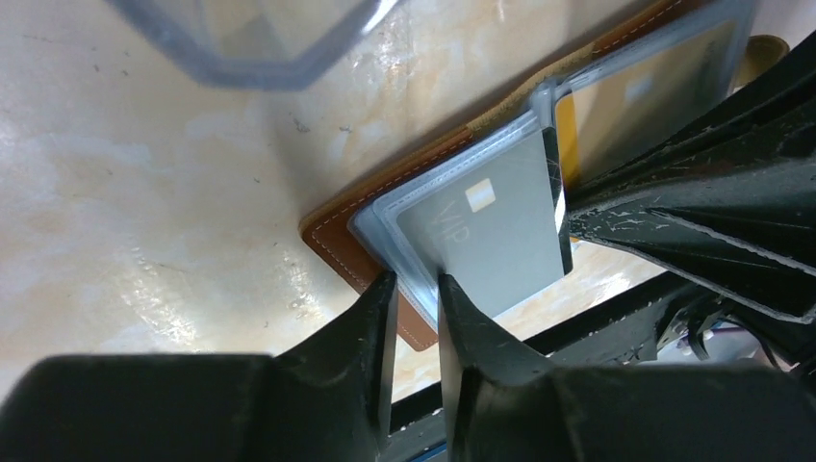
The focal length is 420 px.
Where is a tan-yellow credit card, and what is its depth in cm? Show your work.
Location: (650, 89)
Edge pixels: (558, 140), (745, 41)
Size in pixels = √((745 - 558)² + (140 - 41)²) = 212 px
Physical size ≈ 6.9 cm
Distance = focal length · physical size / size in pixels = 420 · 6.9 / 212 = 13.7 cm
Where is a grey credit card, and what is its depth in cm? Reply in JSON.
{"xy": [480, 230], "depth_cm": 14.2}
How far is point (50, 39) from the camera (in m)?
0.071
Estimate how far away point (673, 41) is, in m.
0.121
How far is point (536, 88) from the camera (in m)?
0.119
